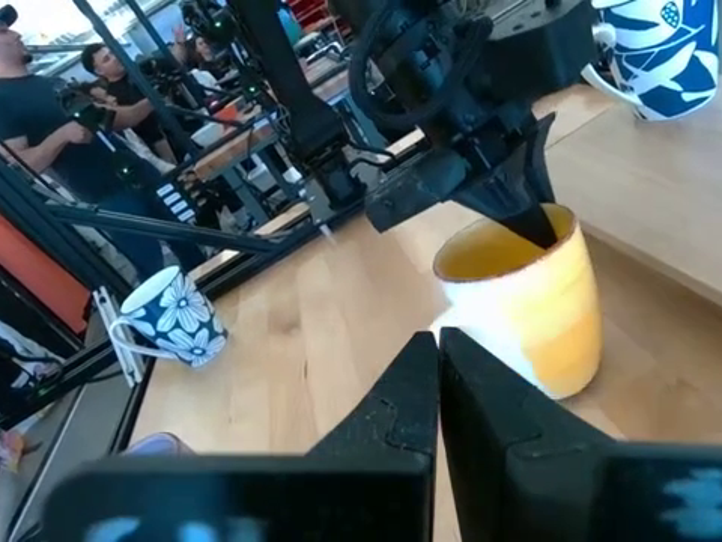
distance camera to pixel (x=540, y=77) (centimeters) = 23.6
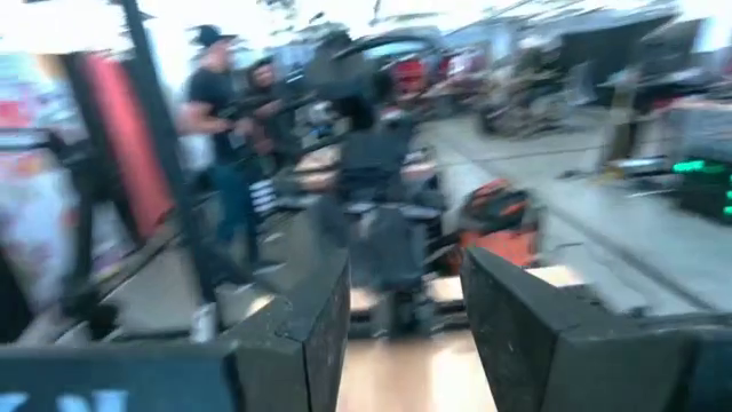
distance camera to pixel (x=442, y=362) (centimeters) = 64.1
